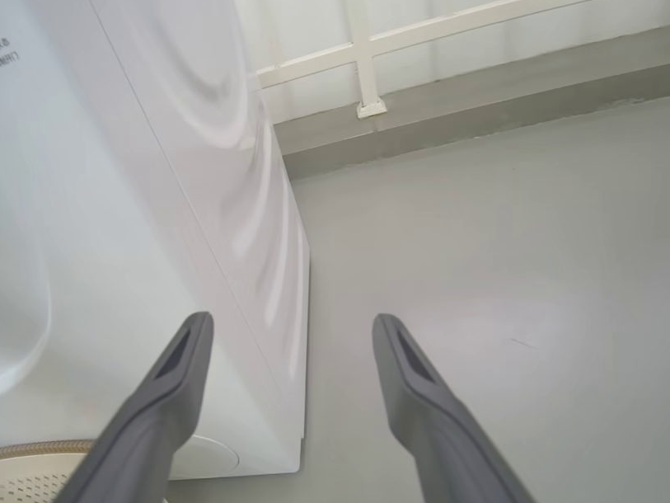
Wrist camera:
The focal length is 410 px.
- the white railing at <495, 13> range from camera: 1032 mm.
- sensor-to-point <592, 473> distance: 404 mm.
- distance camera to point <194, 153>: 307 mm.
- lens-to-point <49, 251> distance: 239 mm.
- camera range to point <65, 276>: 250 mm.
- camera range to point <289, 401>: 438 mm.
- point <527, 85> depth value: 1025 mm.
